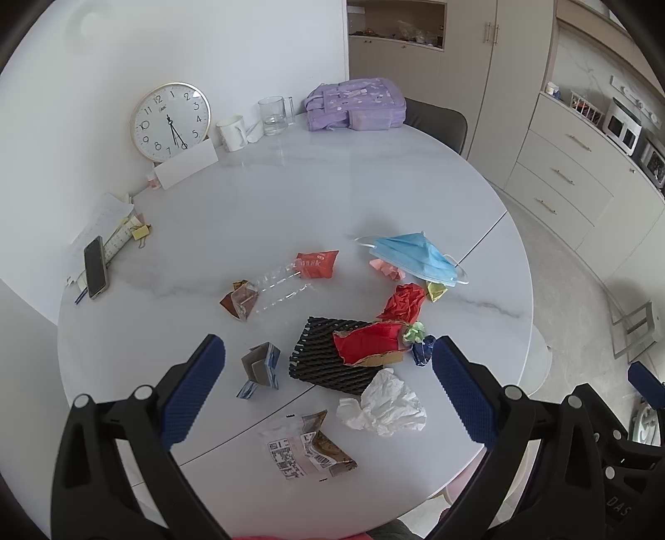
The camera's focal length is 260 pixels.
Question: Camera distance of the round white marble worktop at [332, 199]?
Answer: 54.0 cm or so.

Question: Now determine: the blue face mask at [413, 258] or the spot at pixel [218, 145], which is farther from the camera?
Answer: I think the spot at pixel [218, 145].

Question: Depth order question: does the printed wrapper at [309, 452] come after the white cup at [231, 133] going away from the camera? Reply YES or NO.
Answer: NO.

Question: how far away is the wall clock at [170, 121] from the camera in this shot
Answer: Somewhere near 55.2 cm.

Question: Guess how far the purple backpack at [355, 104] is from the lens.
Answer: Approximately 68.3 cm.

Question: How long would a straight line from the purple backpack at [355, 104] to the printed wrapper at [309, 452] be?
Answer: Just about 86.7 cm.

